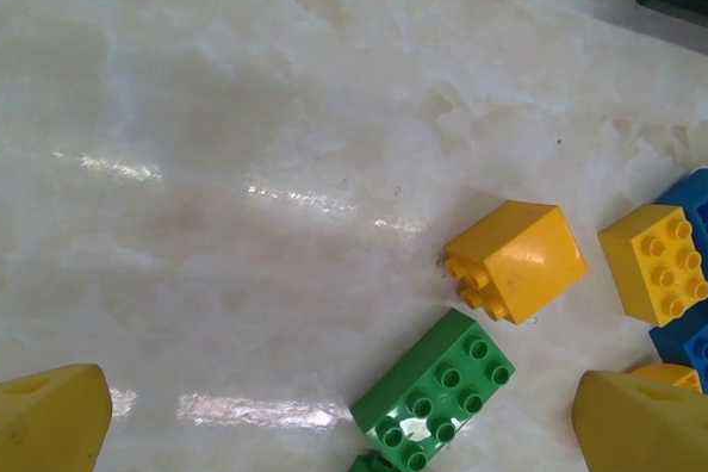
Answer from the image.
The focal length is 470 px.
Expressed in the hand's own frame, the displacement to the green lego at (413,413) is 0.028 m to the right, 0.075 m down and 0.062 m forward.
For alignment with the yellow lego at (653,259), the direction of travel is right.
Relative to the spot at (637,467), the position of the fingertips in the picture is higher.
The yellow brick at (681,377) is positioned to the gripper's right.
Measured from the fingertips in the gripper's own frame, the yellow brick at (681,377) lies 0.161 m to the right, 0.091 m down and 0.096 m forward.
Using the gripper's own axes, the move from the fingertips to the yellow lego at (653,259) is 0.142 m to the right, 0.036 m down and 0.114 m forward.
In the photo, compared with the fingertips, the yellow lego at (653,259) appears higher.
